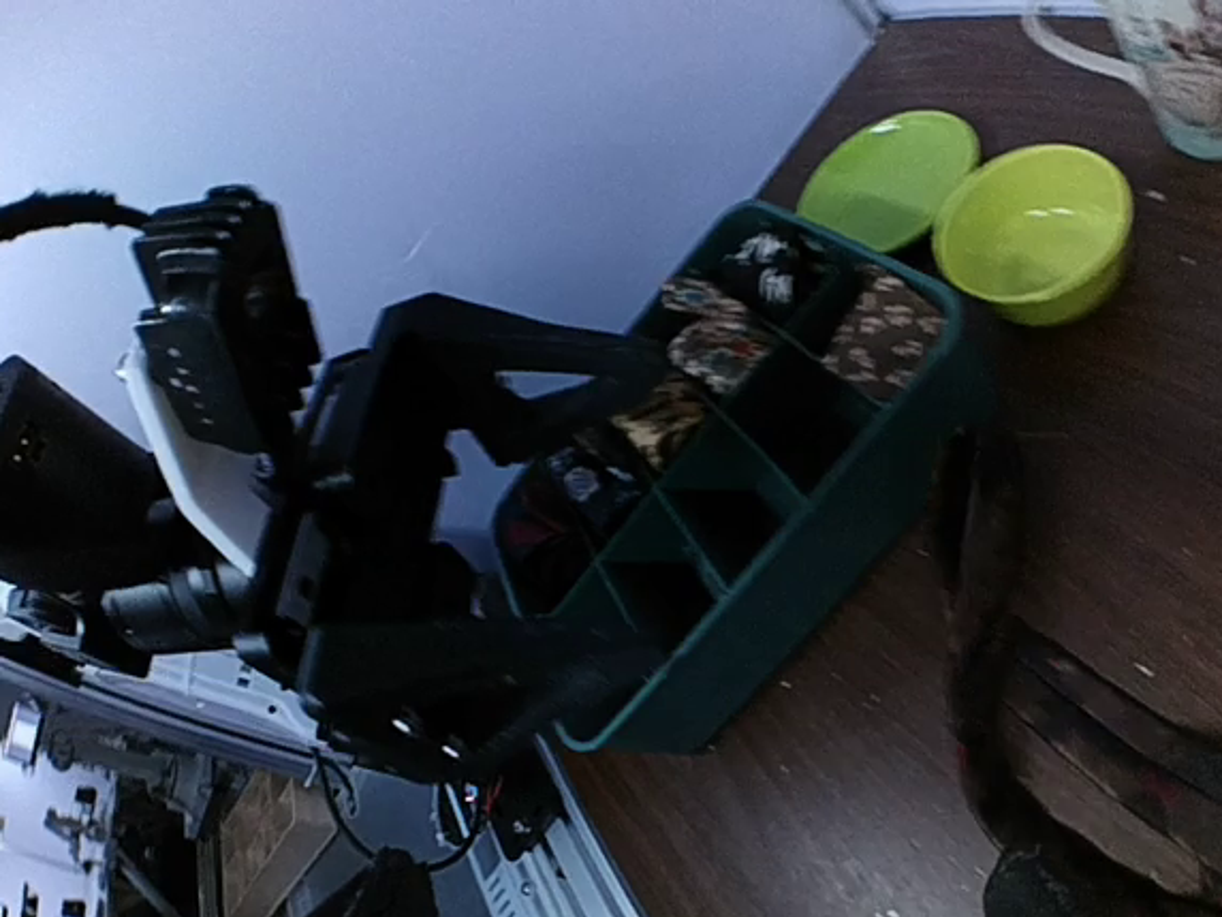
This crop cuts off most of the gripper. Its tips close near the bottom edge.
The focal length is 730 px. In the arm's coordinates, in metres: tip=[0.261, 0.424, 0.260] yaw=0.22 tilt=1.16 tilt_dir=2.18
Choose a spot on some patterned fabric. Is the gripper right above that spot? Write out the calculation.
Patterned fabric: pixel (894, 325)
Where the gripper would land: (1094, 882)
Offset right in the image ≈ -0.013 m
Offset up in the image ≈ 0.264 m
Image right, in the arm's axes = (cos(yaw), sin(yaw)) = (cos(0.22), sin(0.22)) = (0.976, 0.218)
Image up, in the arm's axes = (-sin(yaw), cos(yaw)) = (-0.218, 0.976)
Move = offset right × image right + offset up × image up = -0.013 × (0.976, 0.218) + 0.264 × (-0.218, 0.976) = (-0.070, 0.255) m
Goal = tip + move = (0.261, 0.424) + (-0.070, 0.255) = (0.191, 0.679) m
Distance to move = √((-0.070)² + 0.255²) = 0.264 m
Lined up (within 0.02 m)? 0.264 ≥ 0.02, so no
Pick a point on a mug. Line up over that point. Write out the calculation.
Mug: pixel (1199, 63)
Where the gripper would land: (1094, 882)
Offset right in the image ≈ 0.204 m
Offset up in the image ≈ 0.323 m
Image right, in the arm's axes = (cos(yaw), sin(yaw)) = (cos(0.22), sin(0.22)) = (0.976, 0.218)
Image up, in the arm's axes = (-sin(yaw), cos(yaw)) = (-0.218, 0.976)
Move = offset right × image right + offset up × image up = 0.204 × (0.976, 0.218) + 0.323 × (-0.218, 0.976) = (0.129, 0.360) m
Goal = tip + move = (0.261, 0.424) + (0.129, 0.360) = (0.390, 0.784) m
Distance to move = √(0.129² + 0.360²) = 0.382 m
Lined up before moving (within 0.02 m)? 0.382 ≥ 0.02, so no
